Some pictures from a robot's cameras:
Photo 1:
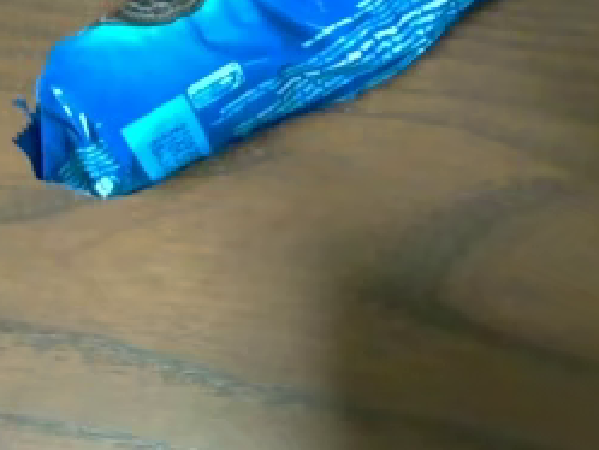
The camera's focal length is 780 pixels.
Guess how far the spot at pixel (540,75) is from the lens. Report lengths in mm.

About 213 millimeters.

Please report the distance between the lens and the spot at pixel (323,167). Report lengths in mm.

About 213 millimeters.

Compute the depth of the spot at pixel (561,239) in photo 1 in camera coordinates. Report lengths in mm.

About 199 millimeters.

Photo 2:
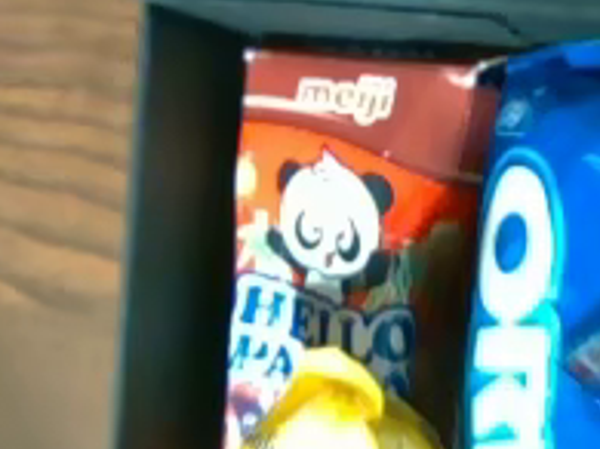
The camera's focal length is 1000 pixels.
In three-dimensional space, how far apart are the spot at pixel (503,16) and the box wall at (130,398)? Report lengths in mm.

About 112 millimeters.

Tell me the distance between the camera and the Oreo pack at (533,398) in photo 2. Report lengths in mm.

About 184 millimeters.

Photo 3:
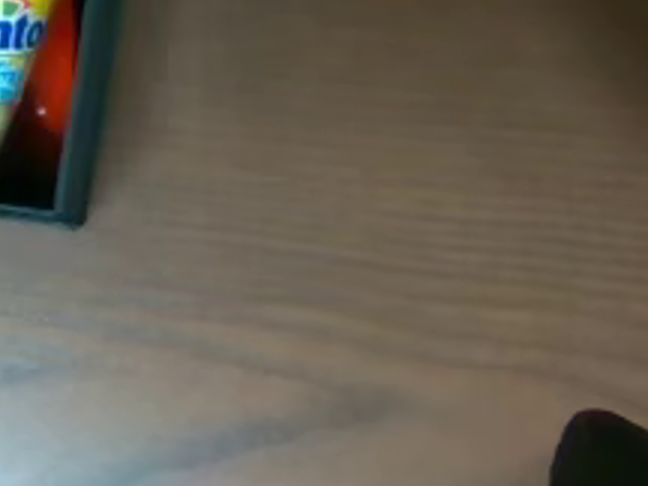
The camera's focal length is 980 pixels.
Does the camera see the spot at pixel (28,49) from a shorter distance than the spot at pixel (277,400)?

Yes.

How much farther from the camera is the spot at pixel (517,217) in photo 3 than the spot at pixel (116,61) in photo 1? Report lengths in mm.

168 millimeters.

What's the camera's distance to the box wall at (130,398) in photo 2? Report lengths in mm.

About 222 millimeters.

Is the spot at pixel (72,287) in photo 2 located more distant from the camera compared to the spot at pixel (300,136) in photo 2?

Yes.

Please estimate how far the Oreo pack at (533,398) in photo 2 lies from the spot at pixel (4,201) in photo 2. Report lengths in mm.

About 210 millimeters.

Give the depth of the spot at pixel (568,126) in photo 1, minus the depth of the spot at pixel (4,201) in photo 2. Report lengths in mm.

-131 millimeters.

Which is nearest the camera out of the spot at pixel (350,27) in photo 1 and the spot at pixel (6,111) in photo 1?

The spot at pixel (350,27) in photo 1.

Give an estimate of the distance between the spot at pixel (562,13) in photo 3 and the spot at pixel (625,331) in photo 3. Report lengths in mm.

About 107 millimeters.

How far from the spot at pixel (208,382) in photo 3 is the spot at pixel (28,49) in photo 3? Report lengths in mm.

About 125 millimeters.

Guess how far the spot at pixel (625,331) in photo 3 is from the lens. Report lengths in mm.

About 357 millimeters.

